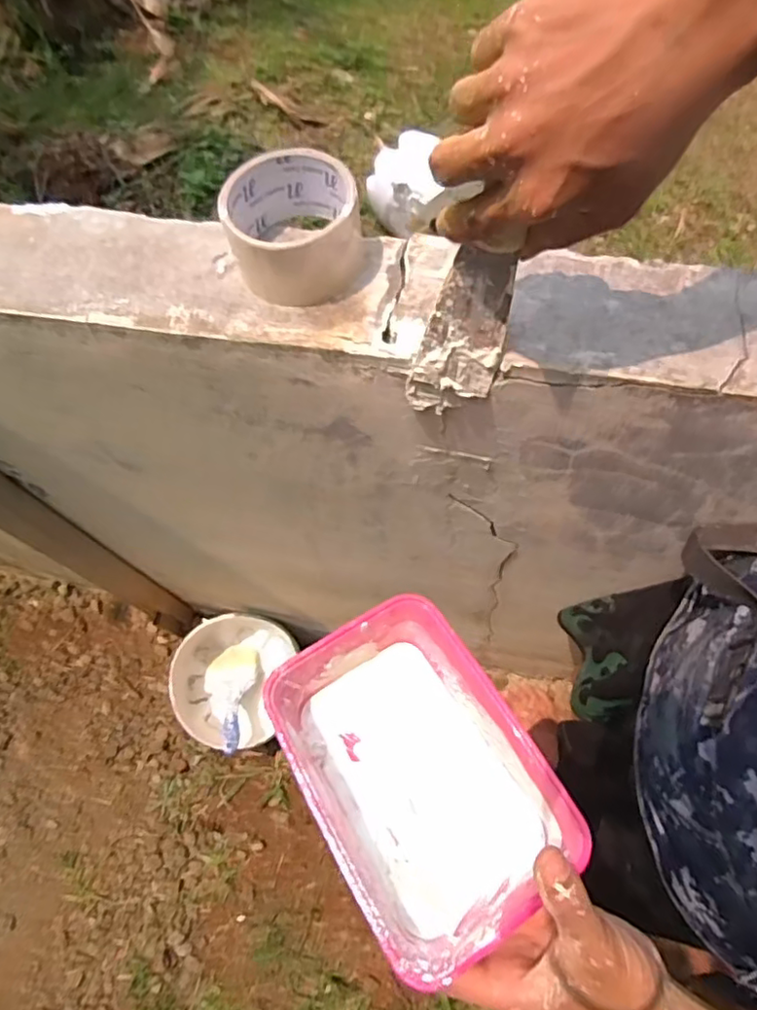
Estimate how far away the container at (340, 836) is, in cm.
35.4
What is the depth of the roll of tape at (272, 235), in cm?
40.1
